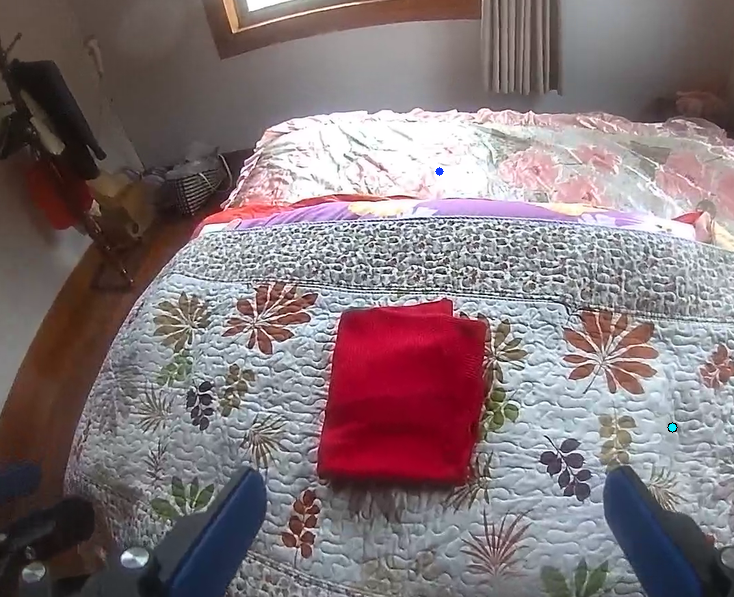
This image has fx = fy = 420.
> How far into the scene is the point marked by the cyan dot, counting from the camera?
0.45 m
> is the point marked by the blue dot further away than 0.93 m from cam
yes
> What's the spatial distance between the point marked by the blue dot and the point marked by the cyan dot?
1.03 m
